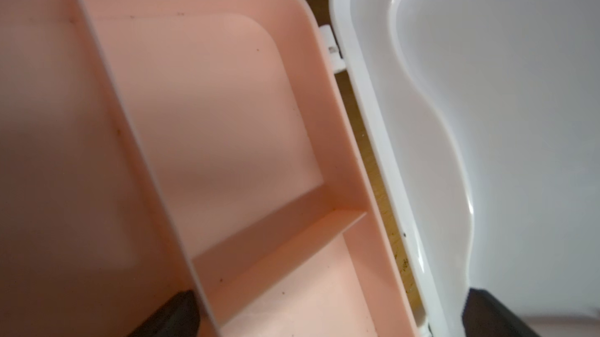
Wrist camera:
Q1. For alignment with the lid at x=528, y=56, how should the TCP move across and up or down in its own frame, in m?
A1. right: 0.083 m, up: 0.067 m

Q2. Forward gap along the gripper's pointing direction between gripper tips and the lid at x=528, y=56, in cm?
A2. 5.6 cm

